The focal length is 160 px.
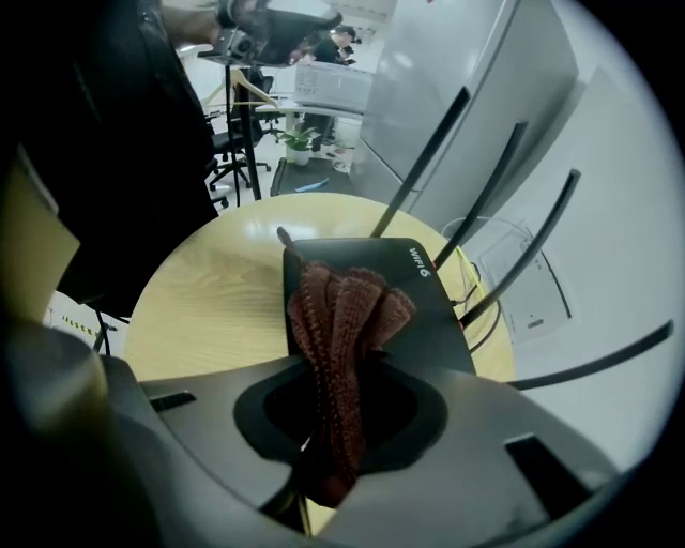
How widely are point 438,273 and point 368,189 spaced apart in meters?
0.539

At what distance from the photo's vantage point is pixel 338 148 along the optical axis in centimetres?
210.6

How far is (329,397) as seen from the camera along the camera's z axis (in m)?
0.077

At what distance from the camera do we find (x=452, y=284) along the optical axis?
0.809 feet

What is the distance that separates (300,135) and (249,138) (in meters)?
0.252

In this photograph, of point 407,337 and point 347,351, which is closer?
point 347,351

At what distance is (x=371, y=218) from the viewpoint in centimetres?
28.5

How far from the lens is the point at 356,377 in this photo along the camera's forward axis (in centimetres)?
8.1

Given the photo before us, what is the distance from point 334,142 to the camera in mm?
2121

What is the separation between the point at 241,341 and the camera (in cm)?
14.2

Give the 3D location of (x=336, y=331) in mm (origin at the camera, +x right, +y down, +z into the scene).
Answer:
(-4, 35, 88)

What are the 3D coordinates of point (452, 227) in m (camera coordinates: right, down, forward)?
(0.528, -0.209, 0.682)

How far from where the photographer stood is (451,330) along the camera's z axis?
0.150 meters

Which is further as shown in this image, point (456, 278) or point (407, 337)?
point (456, 278)

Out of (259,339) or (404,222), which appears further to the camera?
(404,222)

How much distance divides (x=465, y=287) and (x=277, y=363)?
0.306 metres

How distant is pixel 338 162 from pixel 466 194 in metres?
0.709
